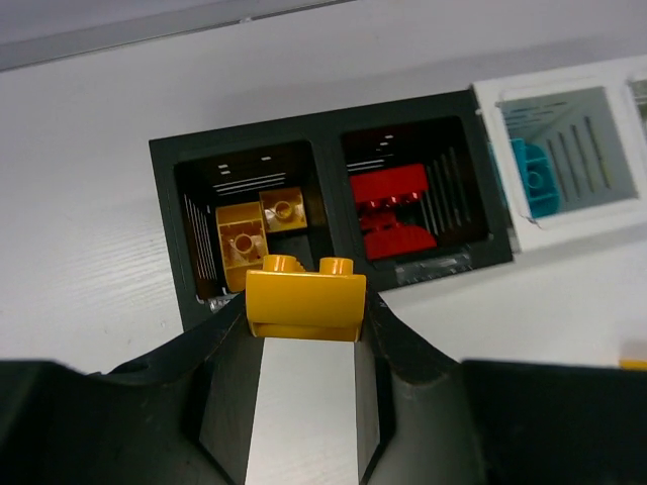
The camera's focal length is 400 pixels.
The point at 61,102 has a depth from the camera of 33.4cm.
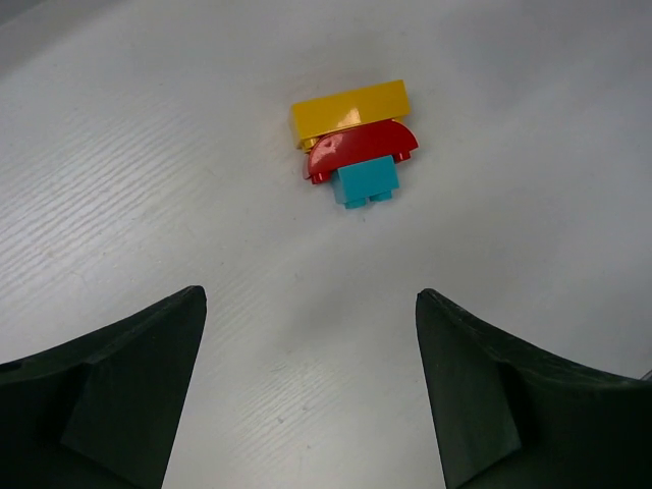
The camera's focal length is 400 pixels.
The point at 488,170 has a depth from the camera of 25.9cm.
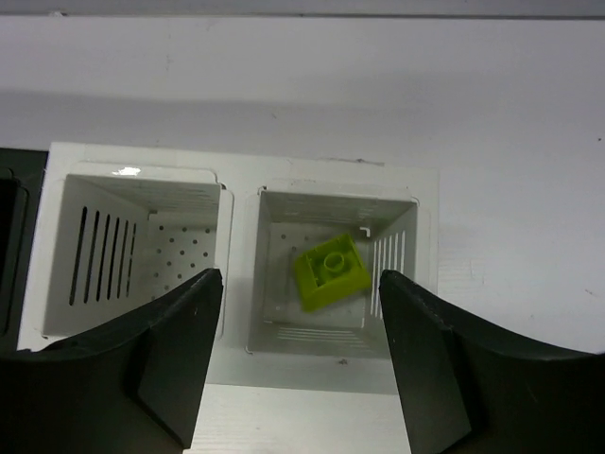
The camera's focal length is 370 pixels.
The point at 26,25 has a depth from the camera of 31.8cm.
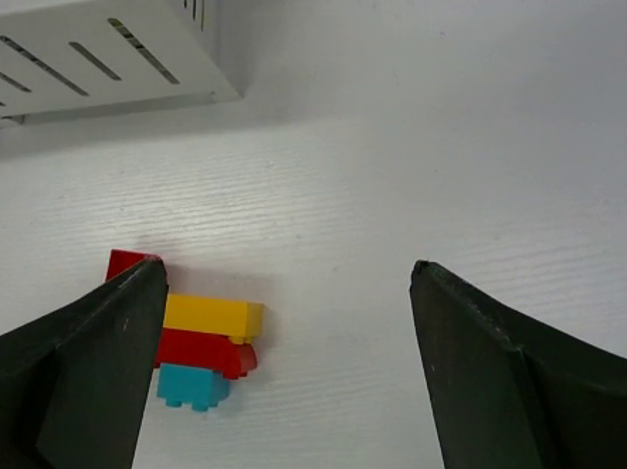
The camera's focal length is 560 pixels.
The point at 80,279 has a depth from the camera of 36.3cm.
